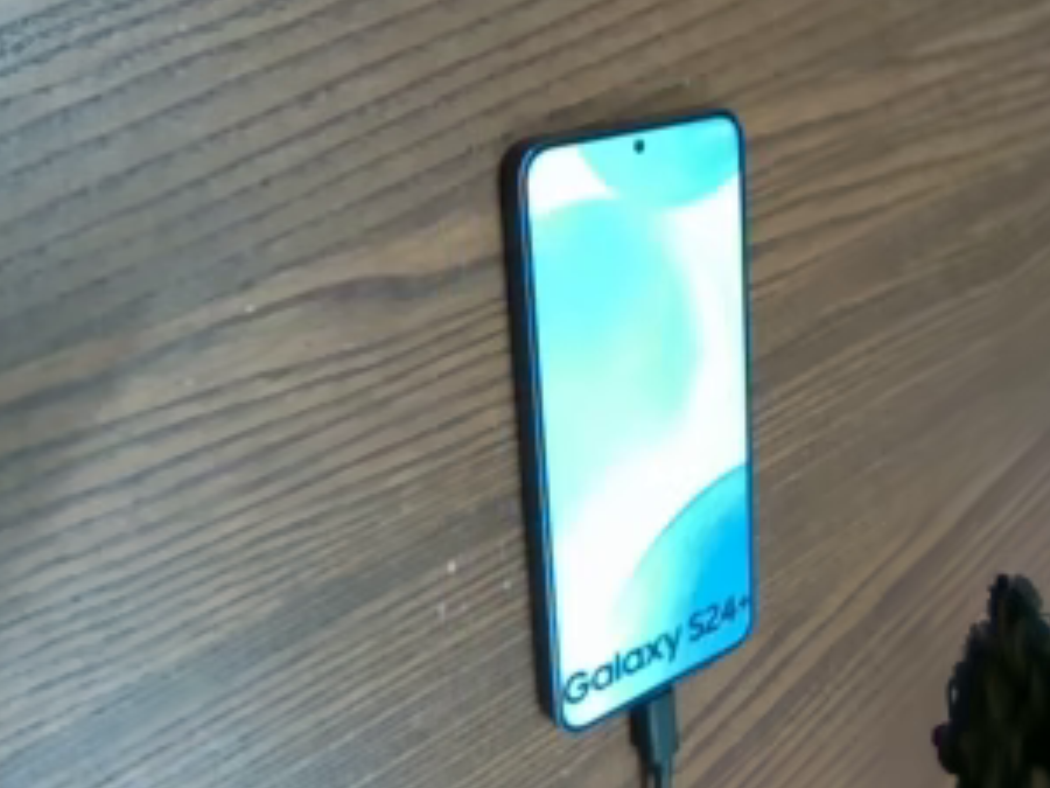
What is the length of the phone located at 628,197 at its widest or tallest, whichever is longer, in centimeters? Answer in a sentence.
From one end to the other, the phone located at 628,197 is roughly 15.6 cm.

